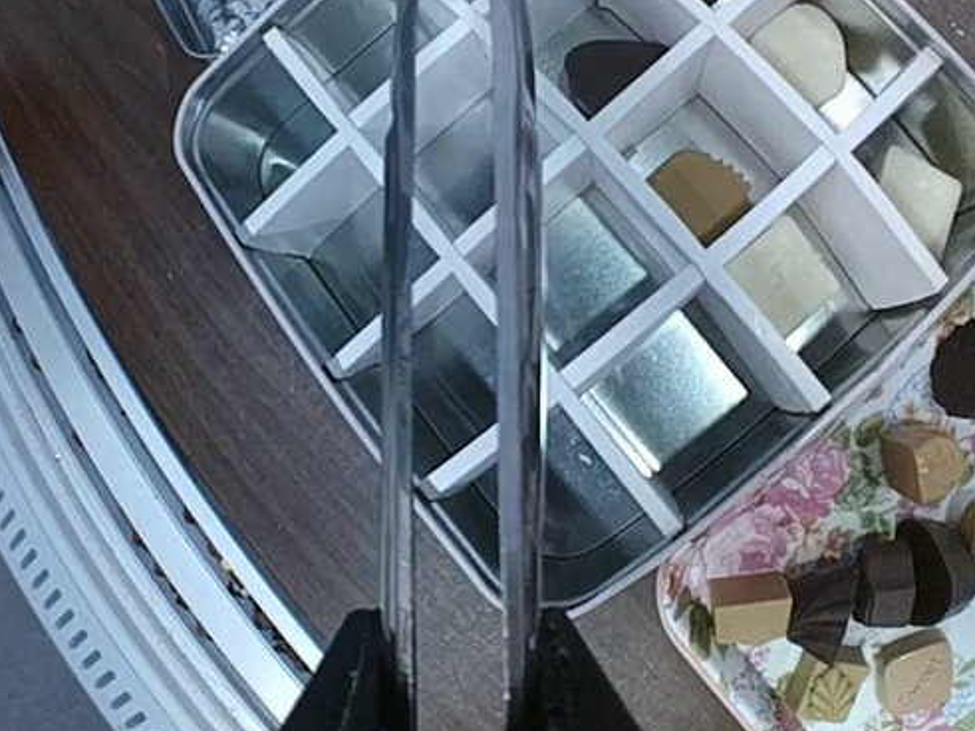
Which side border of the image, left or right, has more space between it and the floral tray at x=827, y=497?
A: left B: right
A
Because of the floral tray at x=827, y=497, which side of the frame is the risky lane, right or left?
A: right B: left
A
